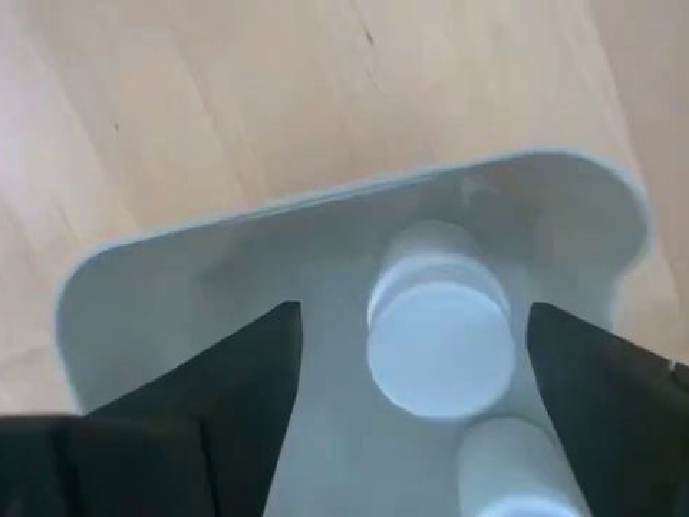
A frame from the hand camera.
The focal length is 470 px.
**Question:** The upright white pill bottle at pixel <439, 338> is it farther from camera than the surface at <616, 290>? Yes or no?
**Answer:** no

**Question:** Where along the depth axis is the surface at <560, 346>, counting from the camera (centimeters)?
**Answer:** 8.8

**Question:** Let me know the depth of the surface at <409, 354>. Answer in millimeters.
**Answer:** 108

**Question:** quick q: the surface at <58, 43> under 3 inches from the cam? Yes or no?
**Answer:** no

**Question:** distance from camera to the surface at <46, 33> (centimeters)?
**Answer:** 18.6

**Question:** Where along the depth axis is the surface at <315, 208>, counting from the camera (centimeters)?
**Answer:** 18.2

